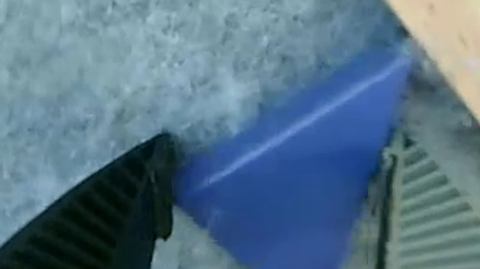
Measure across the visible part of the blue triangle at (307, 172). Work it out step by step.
Real size ≈ 2.7 cm
Endpoints: (221, 141), (364, 193)
Size in the image = √((364 - 221)² + (193 - 141)²) = 152 px
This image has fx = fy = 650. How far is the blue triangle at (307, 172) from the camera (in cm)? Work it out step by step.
Depth = focal length · real size / size in the image = 650 · 2.7 / 152 = 11.5 cm
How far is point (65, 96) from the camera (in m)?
0.11
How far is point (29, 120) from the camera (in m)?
0.11
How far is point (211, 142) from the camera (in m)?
0.12
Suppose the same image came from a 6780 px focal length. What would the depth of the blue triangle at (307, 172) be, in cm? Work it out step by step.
Depth = focal length · real size / size in the image = 6780 · 2.7 / 152 = 120.4 cm
